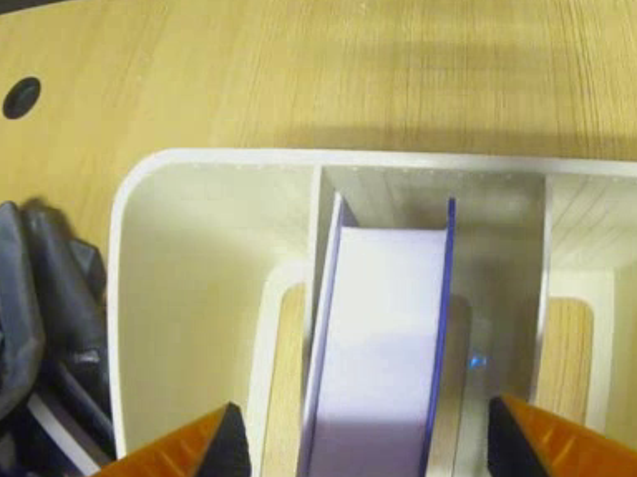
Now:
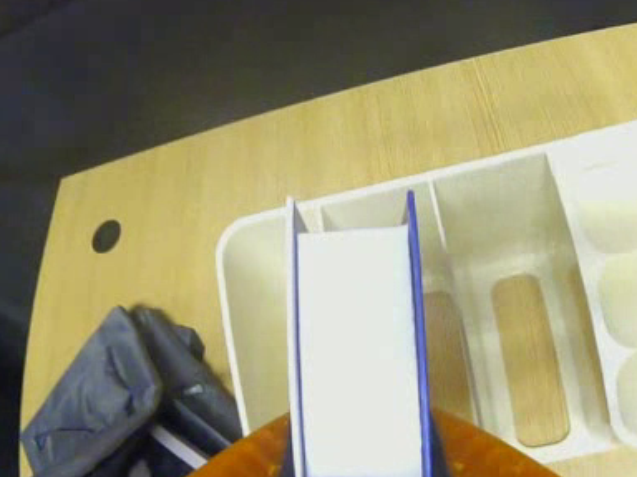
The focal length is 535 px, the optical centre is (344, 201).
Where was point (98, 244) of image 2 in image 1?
[10, 106]
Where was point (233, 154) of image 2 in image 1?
[206, 23]
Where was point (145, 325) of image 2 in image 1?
[36, 235]
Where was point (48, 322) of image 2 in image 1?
out of view
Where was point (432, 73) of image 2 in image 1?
out of view
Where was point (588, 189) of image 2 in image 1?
out of view
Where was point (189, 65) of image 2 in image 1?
out of view
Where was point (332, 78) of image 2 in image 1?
out of view
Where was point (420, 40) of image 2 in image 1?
out of view
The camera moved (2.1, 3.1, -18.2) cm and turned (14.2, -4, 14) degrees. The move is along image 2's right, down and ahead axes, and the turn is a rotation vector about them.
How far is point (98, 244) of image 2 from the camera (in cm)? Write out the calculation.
Same point in image 1: (10, 106)
Lens distortion: too large to triangulate
Depth by eye ≈ 71.1 cm
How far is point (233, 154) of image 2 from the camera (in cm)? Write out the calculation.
Same point in image 1: (206, 23)
Lens distortion: too large to triangulate
Depth by eye ≈ 69.8 cm
